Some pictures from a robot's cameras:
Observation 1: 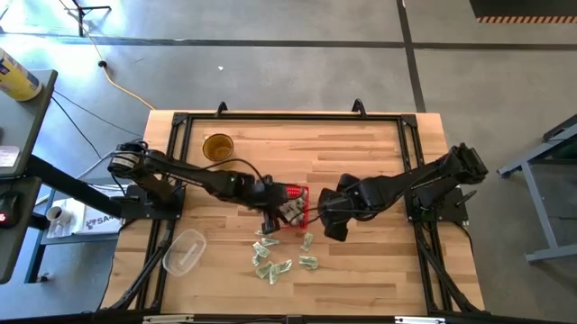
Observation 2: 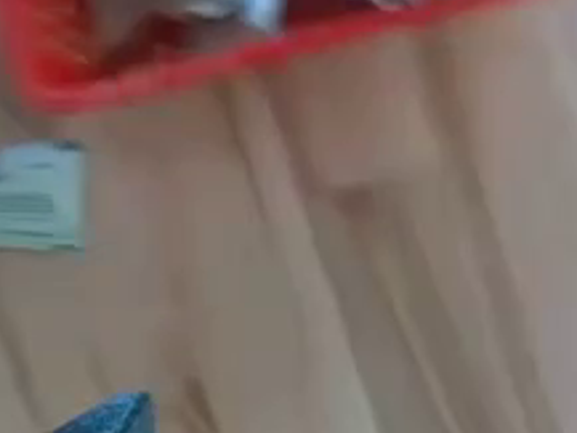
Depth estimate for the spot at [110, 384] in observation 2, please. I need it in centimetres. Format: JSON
{"estimate_cm": 24.8}
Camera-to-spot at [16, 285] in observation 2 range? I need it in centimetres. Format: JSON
{"estimate_cm": 24.7}
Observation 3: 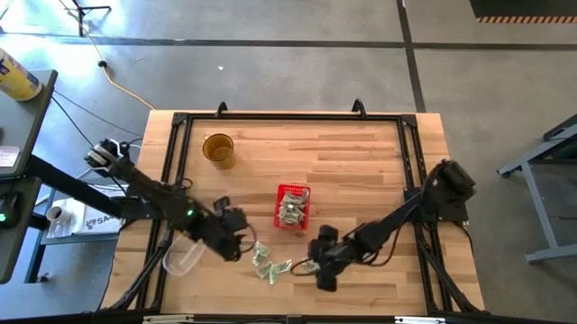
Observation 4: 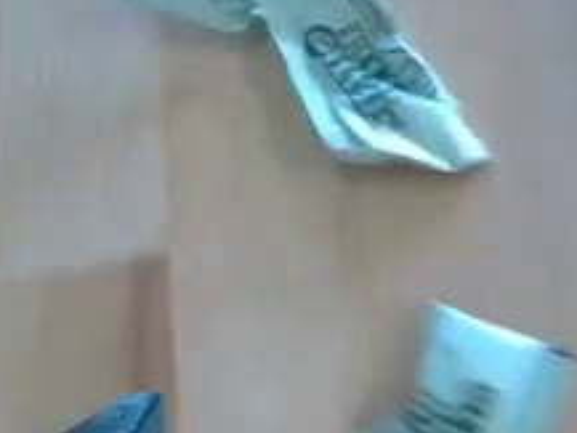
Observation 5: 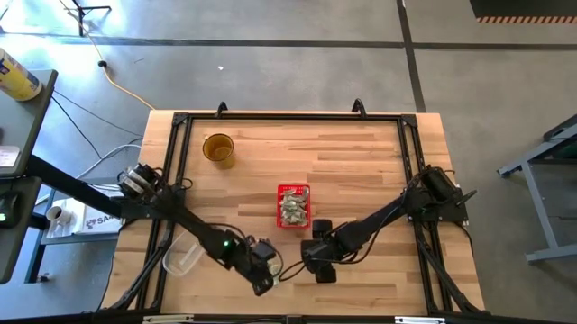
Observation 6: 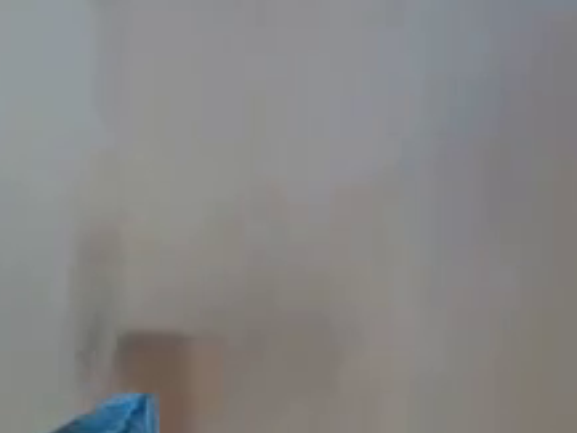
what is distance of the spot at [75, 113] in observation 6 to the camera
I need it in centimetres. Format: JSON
{"estimate_cm": 14.1}
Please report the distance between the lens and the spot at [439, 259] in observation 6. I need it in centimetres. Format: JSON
{"estimate_cm": 13.7}
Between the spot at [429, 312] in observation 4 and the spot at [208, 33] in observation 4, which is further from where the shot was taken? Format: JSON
{"estimate": "spot at [208, 33] in observation 4"}
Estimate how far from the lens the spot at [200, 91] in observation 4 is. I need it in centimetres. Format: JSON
{"estimate_cm": 20.6}
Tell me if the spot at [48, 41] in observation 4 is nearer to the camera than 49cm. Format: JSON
{"estimate": true}
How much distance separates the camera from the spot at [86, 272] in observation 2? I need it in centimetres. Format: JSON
{"estimate_cm": 24.9}
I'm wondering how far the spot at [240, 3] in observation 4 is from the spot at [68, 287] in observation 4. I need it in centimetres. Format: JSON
{"estimate_cm": 7.6}
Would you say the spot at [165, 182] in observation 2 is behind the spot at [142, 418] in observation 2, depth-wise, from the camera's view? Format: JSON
{"estimate": true}
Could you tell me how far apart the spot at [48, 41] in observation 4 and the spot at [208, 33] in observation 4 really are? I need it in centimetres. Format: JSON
{"estimate_cm": 4.2}
